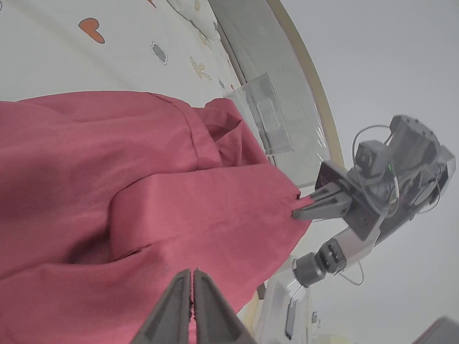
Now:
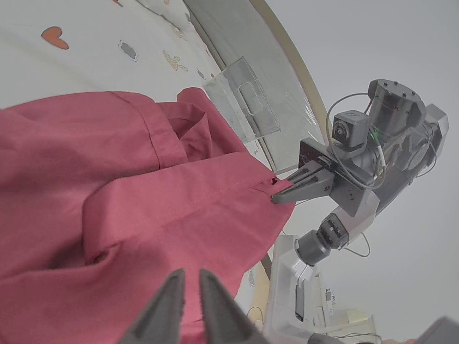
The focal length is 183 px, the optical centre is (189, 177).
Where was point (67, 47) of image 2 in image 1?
[103, 41]
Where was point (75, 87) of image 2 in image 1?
[108, 83]
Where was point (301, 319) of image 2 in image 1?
[289, 337]
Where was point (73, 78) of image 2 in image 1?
[107, 73]
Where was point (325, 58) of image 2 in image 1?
[343, 84]
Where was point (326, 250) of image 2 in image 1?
[322, 273]
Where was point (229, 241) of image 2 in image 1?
[245, 257]
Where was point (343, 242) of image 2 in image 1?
[339, 268]
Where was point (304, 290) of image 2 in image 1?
[295, 310]
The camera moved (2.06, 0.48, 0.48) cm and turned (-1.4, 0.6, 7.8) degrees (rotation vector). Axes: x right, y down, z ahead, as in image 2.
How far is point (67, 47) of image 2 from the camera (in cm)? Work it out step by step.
Match in image 1: (103, 41)
Lens distortion: too large to triangulate
Depth ≈ 17.1 cm
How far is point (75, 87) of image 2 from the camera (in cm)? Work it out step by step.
Match in image 1: (108, 83)
Lens distortion: too large to triangulate
Depth ≈ 16.9 cm
